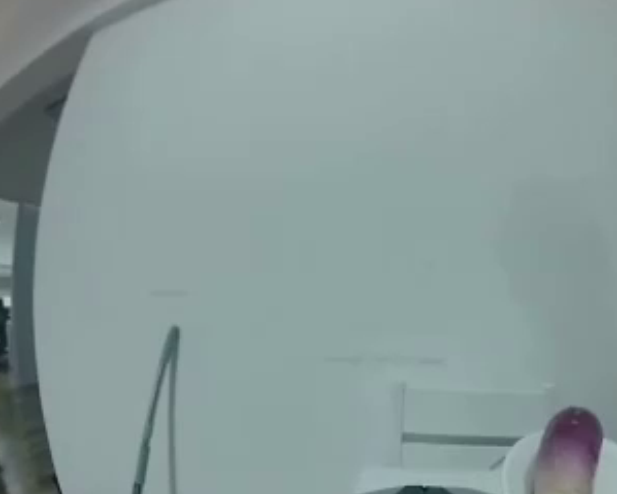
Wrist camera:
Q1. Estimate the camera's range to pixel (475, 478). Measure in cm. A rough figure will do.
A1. 40

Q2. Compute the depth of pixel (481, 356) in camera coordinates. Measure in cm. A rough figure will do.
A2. 54

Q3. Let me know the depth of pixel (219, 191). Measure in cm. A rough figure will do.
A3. 82

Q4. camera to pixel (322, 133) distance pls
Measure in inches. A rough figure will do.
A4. 30

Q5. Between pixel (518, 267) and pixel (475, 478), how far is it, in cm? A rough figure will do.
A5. 45

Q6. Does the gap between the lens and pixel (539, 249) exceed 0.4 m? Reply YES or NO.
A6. YES

